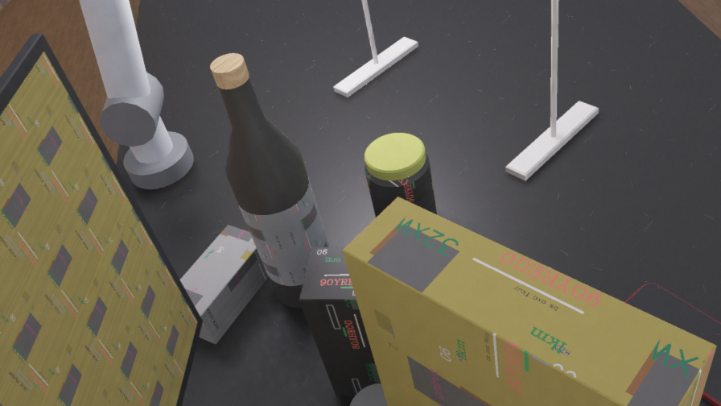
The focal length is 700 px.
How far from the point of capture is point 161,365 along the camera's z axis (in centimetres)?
57.8

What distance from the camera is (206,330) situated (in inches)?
29.81

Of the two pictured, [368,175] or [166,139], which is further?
[166,139]

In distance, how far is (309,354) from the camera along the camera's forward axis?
741 millimetres

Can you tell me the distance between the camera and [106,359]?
49.6cm

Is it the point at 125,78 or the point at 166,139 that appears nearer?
the point at 125,78

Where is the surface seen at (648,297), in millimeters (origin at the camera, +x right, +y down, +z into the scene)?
(290, 95, 707)

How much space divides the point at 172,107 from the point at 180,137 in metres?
0.146

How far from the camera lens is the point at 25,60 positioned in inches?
17.19

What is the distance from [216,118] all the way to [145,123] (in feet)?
0.599

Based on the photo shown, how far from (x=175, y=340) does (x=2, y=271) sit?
0.754 ft

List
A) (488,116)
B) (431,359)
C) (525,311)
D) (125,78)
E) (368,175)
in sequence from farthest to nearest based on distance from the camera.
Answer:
1. (488,116)
2. (125,78)
3. (368,175)
4. (431,359)
5. (525,311)

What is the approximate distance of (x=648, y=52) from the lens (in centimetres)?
101.0

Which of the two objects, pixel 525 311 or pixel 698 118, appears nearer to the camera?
pixel 525 311

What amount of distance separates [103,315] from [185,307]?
14.2 centimetres

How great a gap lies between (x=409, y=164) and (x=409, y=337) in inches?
13.84

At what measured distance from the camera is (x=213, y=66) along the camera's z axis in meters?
0.609

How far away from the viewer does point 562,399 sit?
1.132ft

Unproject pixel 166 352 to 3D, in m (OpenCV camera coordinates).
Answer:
(-0.163, 0.126, 0.590)

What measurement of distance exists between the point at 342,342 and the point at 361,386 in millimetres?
74

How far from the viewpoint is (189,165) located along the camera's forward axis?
39.33 inches

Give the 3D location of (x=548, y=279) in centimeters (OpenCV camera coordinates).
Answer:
(9.9, 4.0, 36.9)

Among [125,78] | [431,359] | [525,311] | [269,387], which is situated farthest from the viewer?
[125,78]
